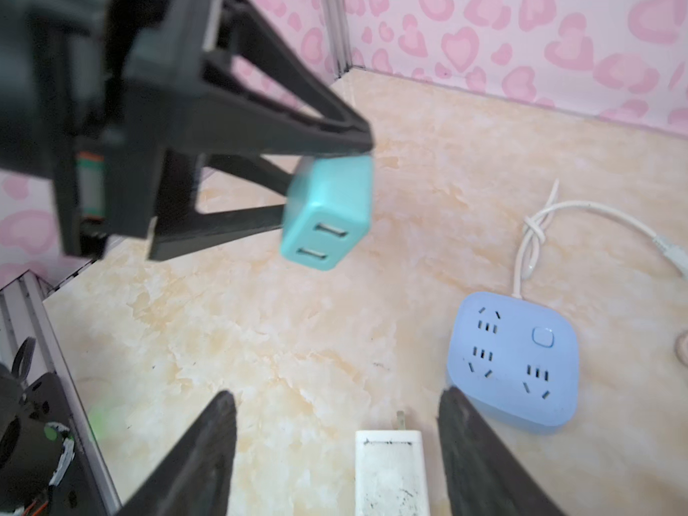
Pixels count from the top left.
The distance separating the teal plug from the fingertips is 5.5 cm.
